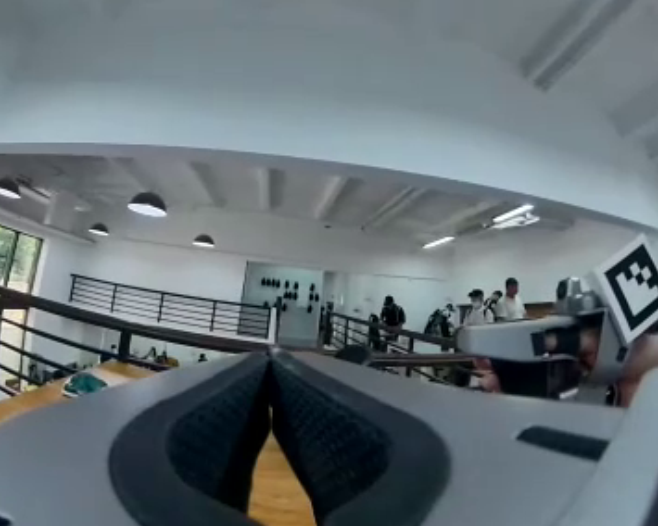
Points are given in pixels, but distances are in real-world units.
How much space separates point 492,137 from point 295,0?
6.815 ft

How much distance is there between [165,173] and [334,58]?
4.321m

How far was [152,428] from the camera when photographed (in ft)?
0.200

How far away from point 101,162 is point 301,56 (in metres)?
4.635

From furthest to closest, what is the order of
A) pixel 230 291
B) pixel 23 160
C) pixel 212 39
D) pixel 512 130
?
1. pixel 230 291
2. pixel 23 160
3. pixel 512 130
4. pixel 212 39

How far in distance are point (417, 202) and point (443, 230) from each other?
1.678 m

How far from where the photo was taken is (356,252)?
23.253 ft

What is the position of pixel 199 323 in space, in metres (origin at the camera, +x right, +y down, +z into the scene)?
(-3.205, 1.608, 6.522)

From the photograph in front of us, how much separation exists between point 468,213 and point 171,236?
22.963 ft

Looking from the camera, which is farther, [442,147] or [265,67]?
[442,147]

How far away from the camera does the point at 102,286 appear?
19.233 ft

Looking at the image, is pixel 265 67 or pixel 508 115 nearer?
pixel 265 67

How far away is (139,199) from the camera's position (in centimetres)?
287.7

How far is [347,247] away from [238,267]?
280.6cm

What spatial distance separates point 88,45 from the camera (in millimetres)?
1429

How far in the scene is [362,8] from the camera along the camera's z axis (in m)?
1.902

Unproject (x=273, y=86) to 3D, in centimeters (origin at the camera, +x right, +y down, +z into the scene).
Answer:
(-36.4, -128.8, 174.7)

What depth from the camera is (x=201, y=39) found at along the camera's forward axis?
5.438 ft

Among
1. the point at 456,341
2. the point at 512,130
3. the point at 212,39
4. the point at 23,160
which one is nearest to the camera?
the point at 456,341

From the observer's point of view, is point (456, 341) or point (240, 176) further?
point (240, 176)

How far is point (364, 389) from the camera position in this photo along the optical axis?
0.093 meters

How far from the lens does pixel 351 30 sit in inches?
76.15

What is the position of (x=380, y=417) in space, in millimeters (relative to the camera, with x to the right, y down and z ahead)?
(16, 45, 78)
